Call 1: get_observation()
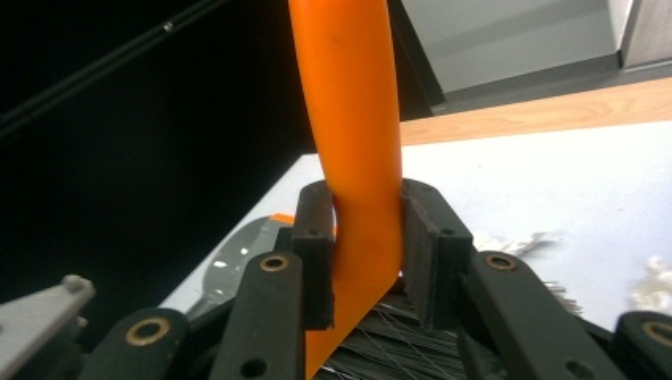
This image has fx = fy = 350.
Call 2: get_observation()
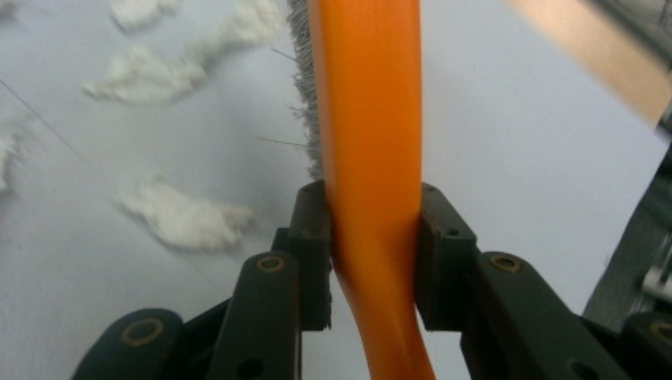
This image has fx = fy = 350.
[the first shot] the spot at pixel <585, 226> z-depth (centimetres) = 24
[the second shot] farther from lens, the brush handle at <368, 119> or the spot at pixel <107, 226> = spot at pixel <107, 226>
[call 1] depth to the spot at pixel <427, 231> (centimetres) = 8
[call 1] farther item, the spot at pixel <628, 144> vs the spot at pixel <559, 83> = spot at pixel <559, 83>
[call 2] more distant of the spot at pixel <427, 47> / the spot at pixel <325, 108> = spot at pixel <427, 47>
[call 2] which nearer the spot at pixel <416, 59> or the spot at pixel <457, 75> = spot at pixel <416, 59>
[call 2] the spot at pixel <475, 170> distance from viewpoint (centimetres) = 23
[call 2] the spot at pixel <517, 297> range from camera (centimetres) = 6
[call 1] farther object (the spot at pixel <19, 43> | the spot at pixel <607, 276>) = spot at pixel <19, 43>
